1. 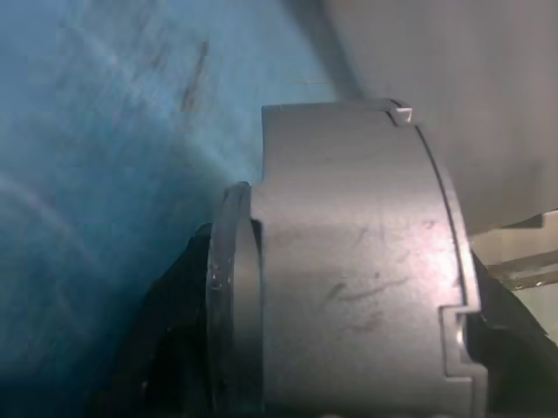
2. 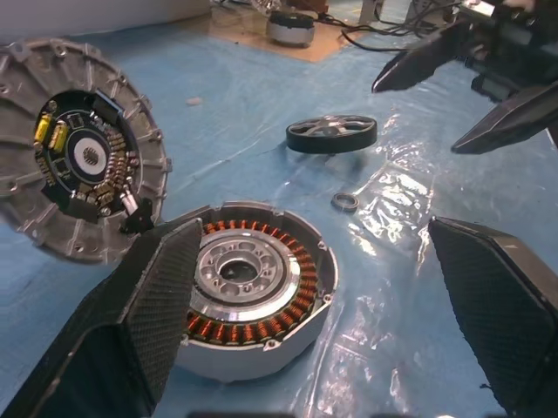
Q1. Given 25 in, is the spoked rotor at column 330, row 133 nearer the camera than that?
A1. yes

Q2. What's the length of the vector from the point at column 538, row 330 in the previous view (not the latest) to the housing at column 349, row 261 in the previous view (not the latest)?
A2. 1.6 in

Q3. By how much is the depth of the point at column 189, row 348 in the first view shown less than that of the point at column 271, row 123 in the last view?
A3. 12.6 in

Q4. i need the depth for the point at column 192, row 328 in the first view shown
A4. 2.5 in

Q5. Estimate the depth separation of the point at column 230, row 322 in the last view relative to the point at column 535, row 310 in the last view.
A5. 3.3 in

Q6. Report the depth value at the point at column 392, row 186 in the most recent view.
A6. 12.0 in

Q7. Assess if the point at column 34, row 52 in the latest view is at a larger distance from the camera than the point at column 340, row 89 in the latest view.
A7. no

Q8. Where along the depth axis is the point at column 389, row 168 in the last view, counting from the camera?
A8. 13.0 in

